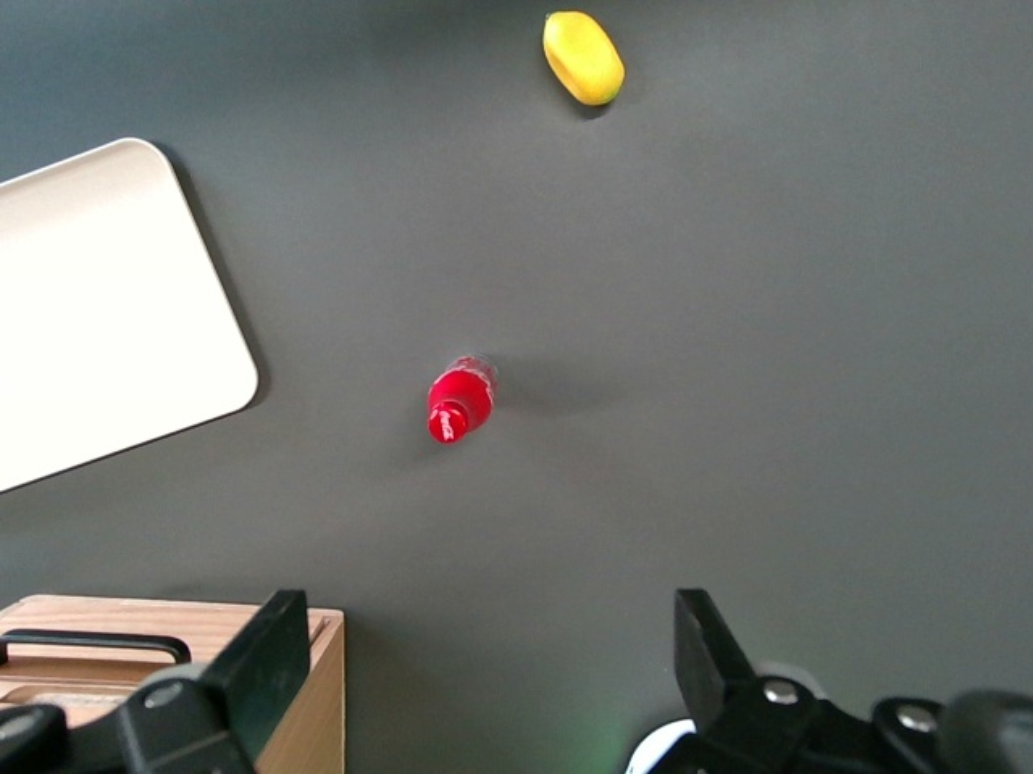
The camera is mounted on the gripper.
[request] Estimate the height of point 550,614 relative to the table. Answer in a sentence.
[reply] Point 550,614 is 0.0cm above the table.
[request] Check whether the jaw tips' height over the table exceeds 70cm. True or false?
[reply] false
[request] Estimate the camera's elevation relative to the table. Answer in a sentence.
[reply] The lens's height over the table is 60.3cm.
